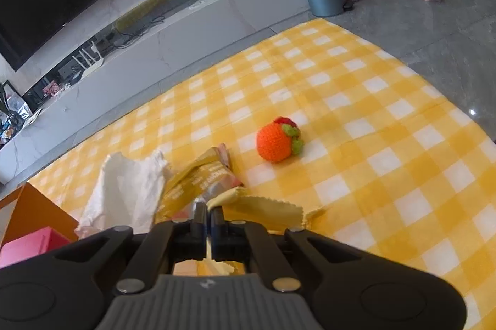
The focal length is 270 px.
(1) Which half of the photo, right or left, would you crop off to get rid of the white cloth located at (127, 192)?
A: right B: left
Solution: B
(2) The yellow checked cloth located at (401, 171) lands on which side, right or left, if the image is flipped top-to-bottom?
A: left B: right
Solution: B
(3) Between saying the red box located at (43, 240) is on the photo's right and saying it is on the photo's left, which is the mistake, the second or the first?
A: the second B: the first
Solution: B
